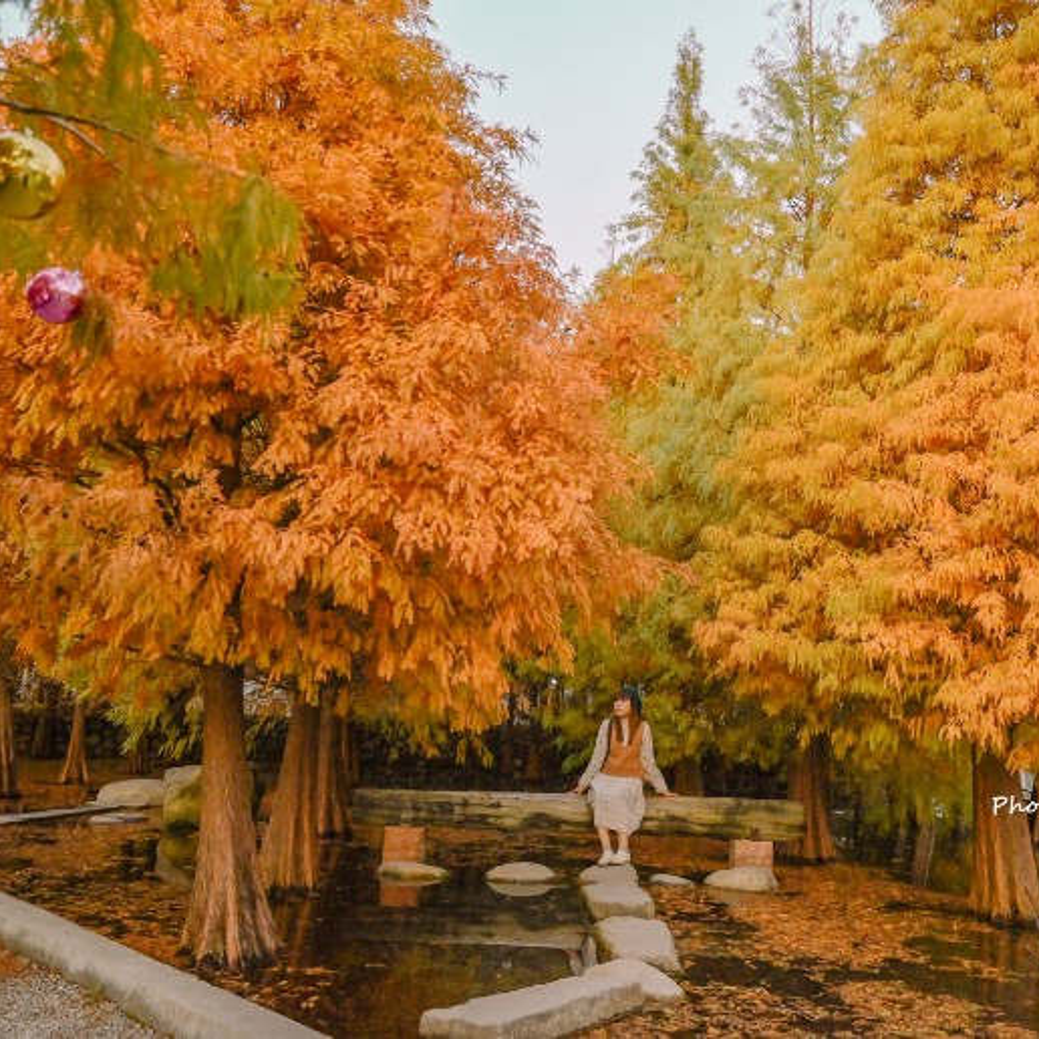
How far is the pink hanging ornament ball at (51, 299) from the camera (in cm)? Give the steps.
Edge pixels: (24, 294), (86, 294)
Real size ≈ 22.3 cm
Apparent size = 86 − 24 = 62 px
Focal length ≈ 1060 px
Depth = focal length × real size / apparent size = 1060 × 22.3 / 62 = 381.3 cm
